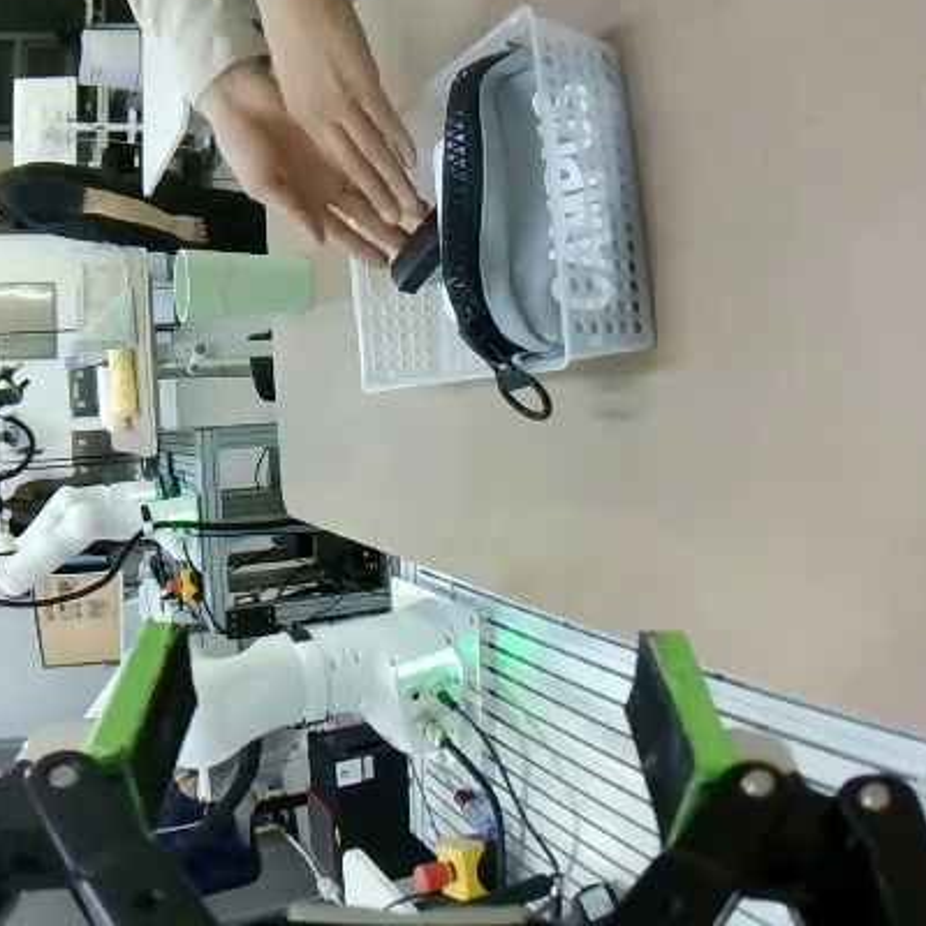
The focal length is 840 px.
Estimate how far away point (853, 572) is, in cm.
35.9
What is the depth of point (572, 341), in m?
0.44
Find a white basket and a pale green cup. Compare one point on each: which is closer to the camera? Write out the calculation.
White basket: pixel (575, 79), depth ≈ 45.0 cm
Pale green cup: pixel (218, 283), depth ≈ 91.9 cm
Comparison: 45.0 < 91.9
Closer to the camera: white basket
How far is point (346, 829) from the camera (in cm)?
109.0
